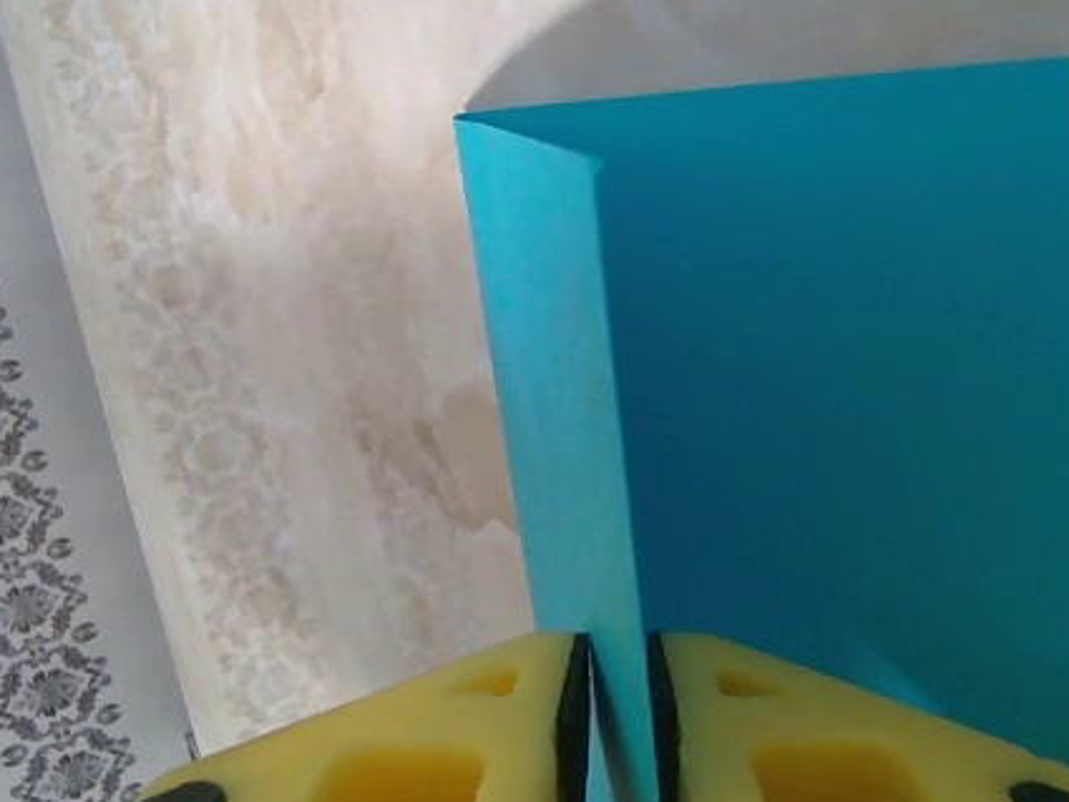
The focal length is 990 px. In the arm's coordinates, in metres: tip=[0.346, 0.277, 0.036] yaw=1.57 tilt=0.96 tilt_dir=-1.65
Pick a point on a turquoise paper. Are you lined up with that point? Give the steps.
Turquoise paper: pixel (796, 318)
Going straight down, the gripper lands at: (620, 678)
Offset right in the picture ≈ 0.012 m
Offset up in the picture ≈ 0.039 m
Picture right, in the arm's axes = (cos(yaw), sin(yaw)) = (cos(1.57), sin(1.57)) = (0.001, 1.000)
Picture up, in the arm's axes = (-sin(yaw), cos(yaw)) = (-1.000, 0.001)
Move = offset right * picture right + offset up * picture up = 0.012 * (0.001, 1.000) + 0.039 * (-1.000, 0.001) = (-0.039, 0.012) m
Target = tip + move = (0.346, 0.277) + (-0.039, 0.012) = (0.307, 0.289) m
Length of the move = sqrt((-0.039)^2 + 0.012^2) = 0.041 m
Lined up (within 0.02 m)? 0.041 >= 0.02, so no
